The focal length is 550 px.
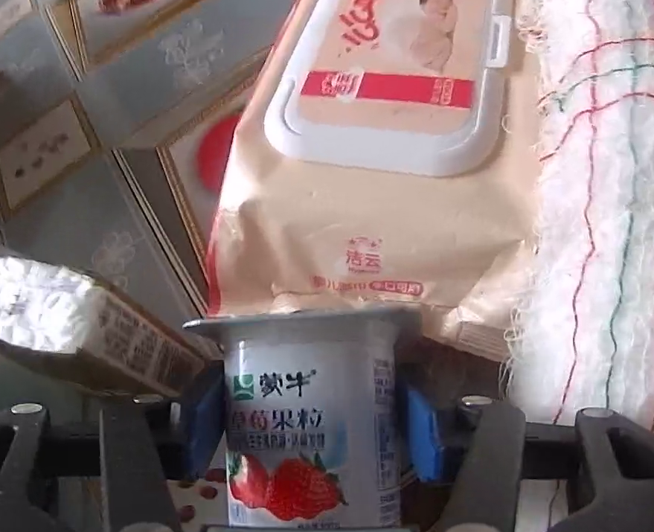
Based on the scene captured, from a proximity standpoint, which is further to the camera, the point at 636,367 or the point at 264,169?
the point at 264,169

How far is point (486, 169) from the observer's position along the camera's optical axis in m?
0.167

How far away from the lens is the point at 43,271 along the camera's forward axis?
0.149 m

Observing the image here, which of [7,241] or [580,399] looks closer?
[580,399]

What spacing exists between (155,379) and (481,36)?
16.3cm

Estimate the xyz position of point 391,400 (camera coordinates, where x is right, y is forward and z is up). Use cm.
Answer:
(1.5, 12.6, -3.1)

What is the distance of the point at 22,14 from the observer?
0.387 m

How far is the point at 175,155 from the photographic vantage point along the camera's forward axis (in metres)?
0.264

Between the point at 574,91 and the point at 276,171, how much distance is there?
100mm

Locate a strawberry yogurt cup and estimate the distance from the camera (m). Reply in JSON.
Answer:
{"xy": [313, 423], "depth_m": 0.121}

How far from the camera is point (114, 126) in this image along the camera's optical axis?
0.285 m

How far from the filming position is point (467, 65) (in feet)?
0.599

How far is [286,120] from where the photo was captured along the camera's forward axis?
7.45 inches

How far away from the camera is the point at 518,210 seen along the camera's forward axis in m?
0.159

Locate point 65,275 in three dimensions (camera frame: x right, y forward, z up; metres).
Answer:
(-0.074, 0.147, -0.003)

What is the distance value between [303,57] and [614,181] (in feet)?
0.398

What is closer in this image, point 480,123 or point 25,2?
point 480,123

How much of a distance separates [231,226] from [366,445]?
0.099 meters
